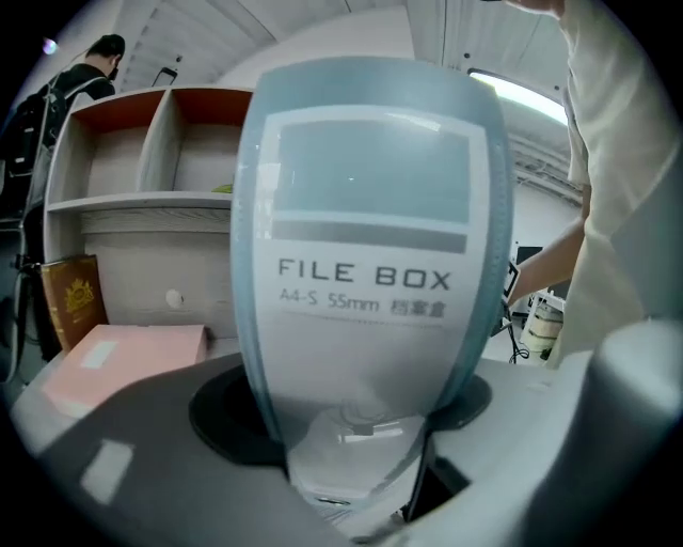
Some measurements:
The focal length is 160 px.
### What distance separates the spot at (206, 258) from the camera, in centimetres? Just the number.
31.4

### What's the 3D distance the spot at (203, 245) to the spot at (226, 312), in centimetres? Just the number.
17.9

### camera to the spot at (193, 282) distance pls
Use centimetres. Just the number.
30.7

### 17 centimeters: is the spot at (218, 260) farther than that from the camera?
yes

### More than 80 centimeters between the camera and the spot at (226, 312)?
no

### What's the camera's distance to the spot at (201, 310), in centimetres? Just the number.
32.4

